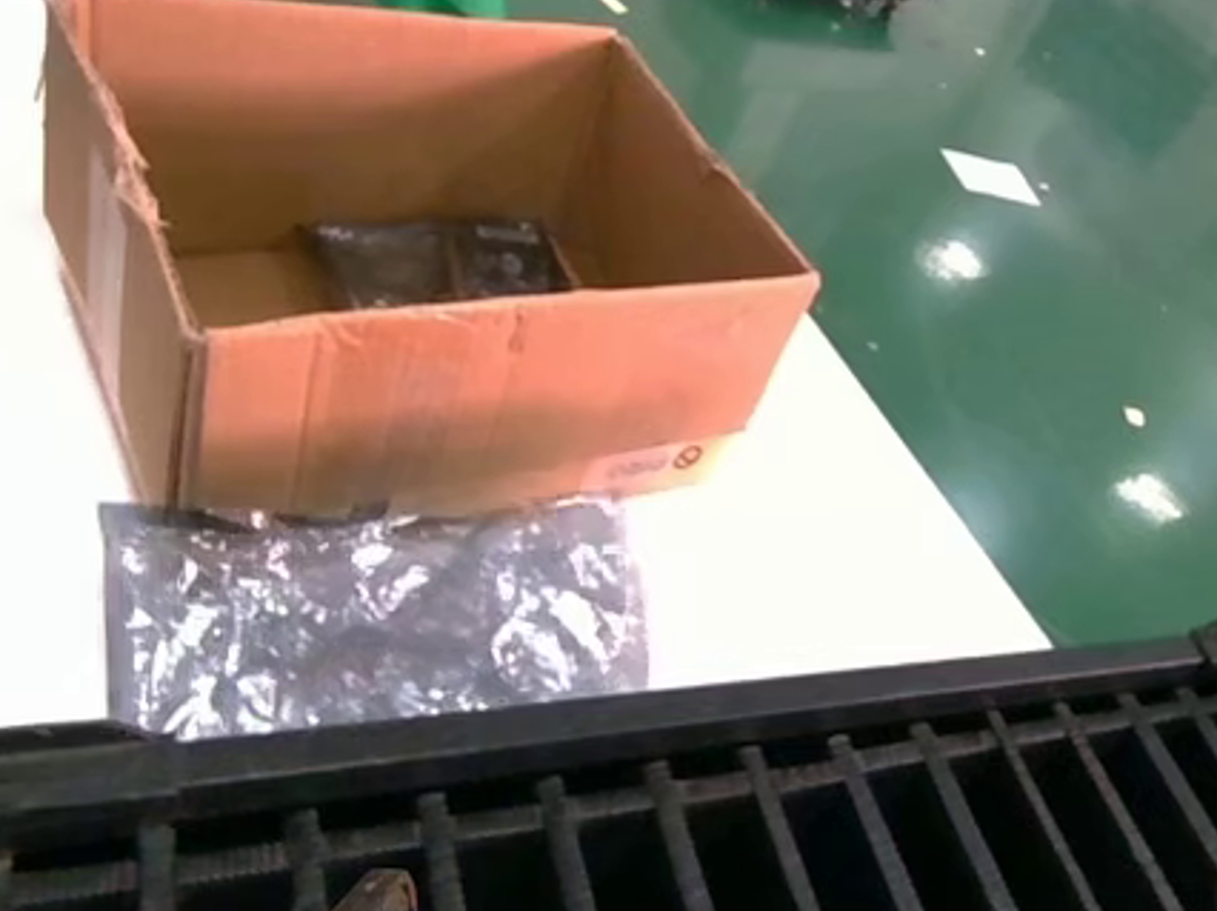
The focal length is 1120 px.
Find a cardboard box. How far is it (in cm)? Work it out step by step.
Pixel: (215, 124)
Endpoints: (59, 240), (815, 282)
Size in the image = √((815 − 59)² + (282 − 240)²) = 757 px
Real size ≈ 38.0 cm
Depth = focal length × real size ÷ size in the image = 1120 × 38.0 ÷ 757 = 56.2 cm
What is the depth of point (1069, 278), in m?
2.791
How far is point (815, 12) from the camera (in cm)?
343.3
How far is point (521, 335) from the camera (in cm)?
49.7
